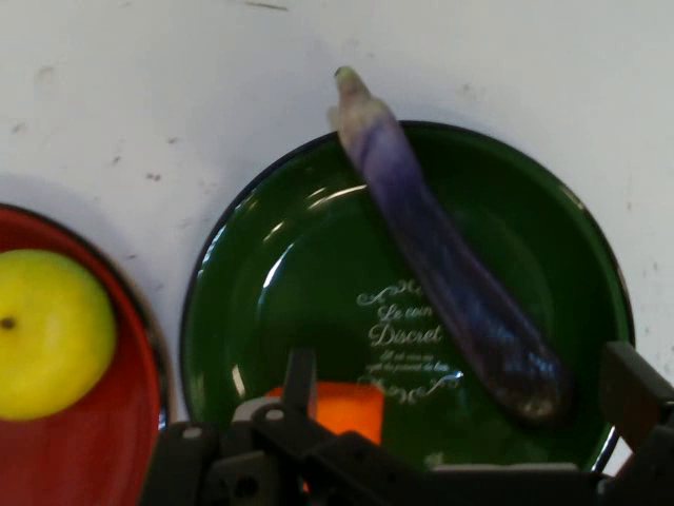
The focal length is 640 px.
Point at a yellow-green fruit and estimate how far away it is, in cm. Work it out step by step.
Pixel: (46, 332)
Edge pixels: (58, 253), (58, 411)
Size in the image = 411 - 253 = 158 px
Actual size ~ 7.9 cm
Depth = focal length * actual size / size in the image = 640 * 7.9 / 158 = 32.0 cm
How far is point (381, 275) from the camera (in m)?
0.352
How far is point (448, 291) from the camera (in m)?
0.321
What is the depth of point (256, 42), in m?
0.388
